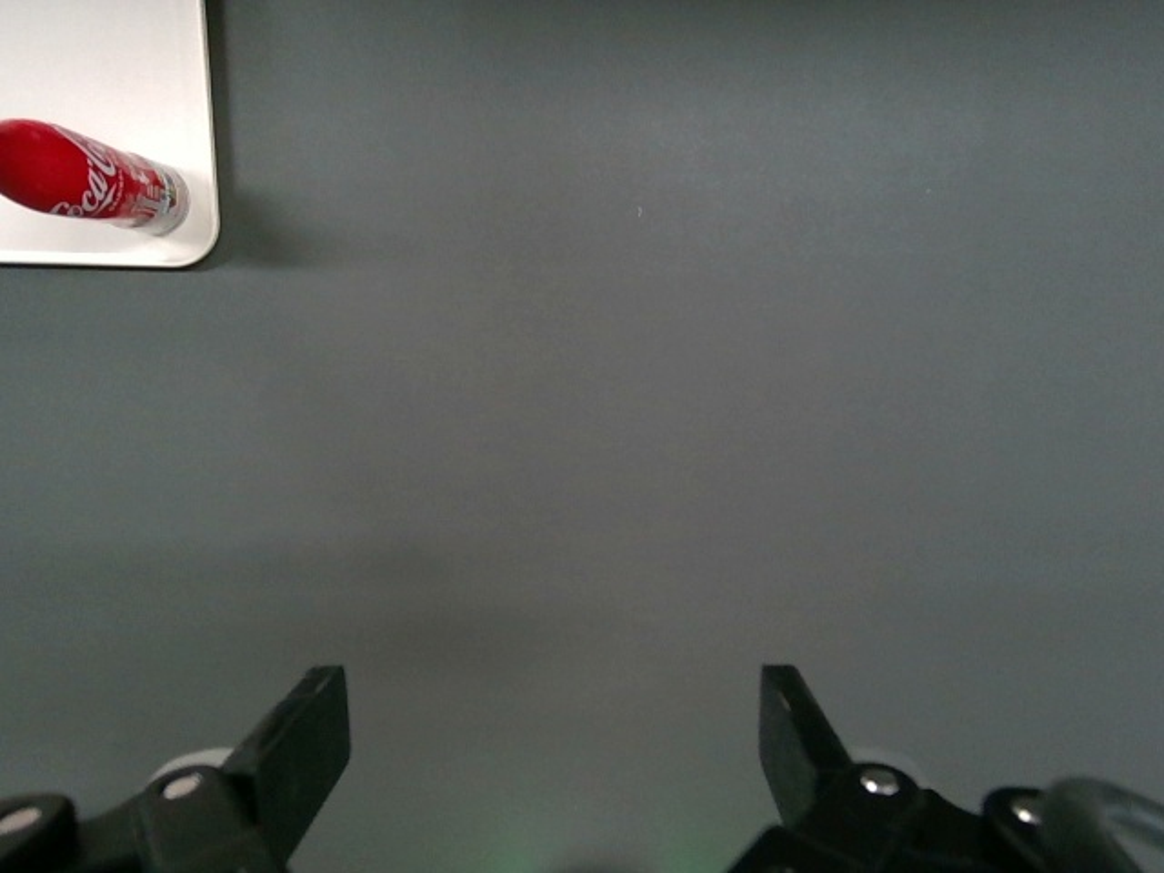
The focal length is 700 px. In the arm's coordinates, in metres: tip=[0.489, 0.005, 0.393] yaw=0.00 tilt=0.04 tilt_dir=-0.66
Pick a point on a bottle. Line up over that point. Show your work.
Bottle: pixel (59, 171)
Spot straight below the gripper: (562, 427)
Gap right in the image ≈ -0.266 m
Gap up in the image ≈ 0.166 m
Image right, in the arm's axes = (cos(yaw), sin(yaw)) = (cos(0.00), sin(0.00)) = (1.000, 0.000)
Image up, in the arm's axes = (-sin(yaw), cos(yaw)) = (0.000, 1.000)
Move = gap right × image right + gap up × image up = -0.266 × (1.000, 0.000) + 0.166 × (0.000, 1.000) = (-0.266, 0.166) m
Target = tip + move = (0.489, 0.005) + (-0.266, 0.166) = (0.223, 0.171) m
Length of the move = √((-0.266)² + 0.166²) = 0.314 m
Lined up before the move (within 0.02 m)? 0.314 ≥ 0.02, so no
